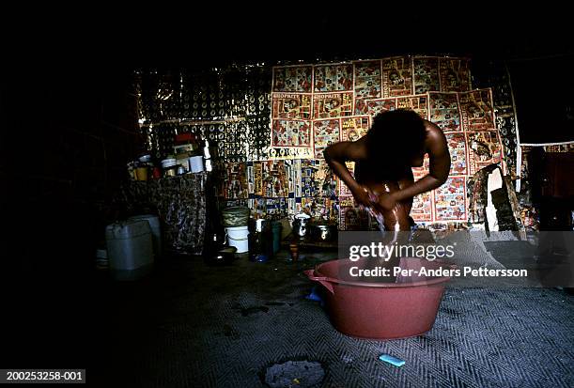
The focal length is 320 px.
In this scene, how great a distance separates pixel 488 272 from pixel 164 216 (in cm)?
401

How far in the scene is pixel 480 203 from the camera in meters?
4.35

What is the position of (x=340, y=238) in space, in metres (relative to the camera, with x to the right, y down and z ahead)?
(0.79, 0.66, 4.75)

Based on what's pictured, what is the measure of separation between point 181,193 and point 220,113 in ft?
5.01

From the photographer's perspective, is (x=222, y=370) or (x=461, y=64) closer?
(x=222, y=370)

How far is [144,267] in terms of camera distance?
348 cm

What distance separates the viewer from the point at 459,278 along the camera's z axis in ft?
10.5

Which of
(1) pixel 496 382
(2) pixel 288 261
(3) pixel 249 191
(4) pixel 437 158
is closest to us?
(1) pixel 496 382

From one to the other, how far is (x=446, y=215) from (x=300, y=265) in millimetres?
2263

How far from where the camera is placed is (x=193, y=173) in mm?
4365

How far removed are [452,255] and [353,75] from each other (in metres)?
2.90

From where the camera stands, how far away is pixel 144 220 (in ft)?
12.2

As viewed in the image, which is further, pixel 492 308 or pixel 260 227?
pixel 260 227

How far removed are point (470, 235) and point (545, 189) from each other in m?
1.31

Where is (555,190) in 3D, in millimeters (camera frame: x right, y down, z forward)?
(2674, -38, 3192)

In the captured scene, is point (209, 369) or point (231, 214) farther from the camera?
point (231, 214)

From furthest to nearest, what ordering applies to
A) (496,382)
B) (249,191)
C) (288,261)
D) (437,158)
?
(249,191)
(288,261)
(437,158)
(496,382)

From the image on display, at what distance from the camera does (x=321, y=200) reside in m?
4.93

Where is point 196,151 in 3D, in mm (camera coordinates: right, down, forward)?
(-1354, -633, 4783)

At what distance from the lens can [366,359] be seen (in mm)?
1670

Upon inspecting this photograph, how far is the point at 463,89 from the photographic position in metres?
4.50

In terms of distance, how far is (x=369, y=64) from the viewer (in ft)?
15.6

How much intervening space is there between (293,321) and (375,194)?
1.08 meters
